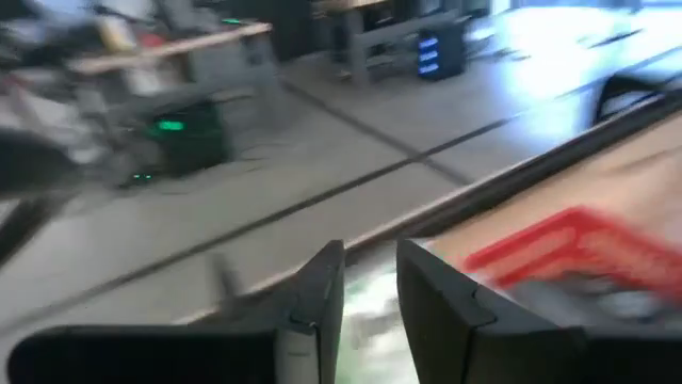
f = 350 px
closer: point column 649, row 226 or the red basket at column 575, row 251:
red basket at column 575, row 251
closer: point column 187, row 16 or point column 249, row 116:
point column 187, row 16
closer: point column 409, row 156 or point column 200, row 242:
point column 200, row 242
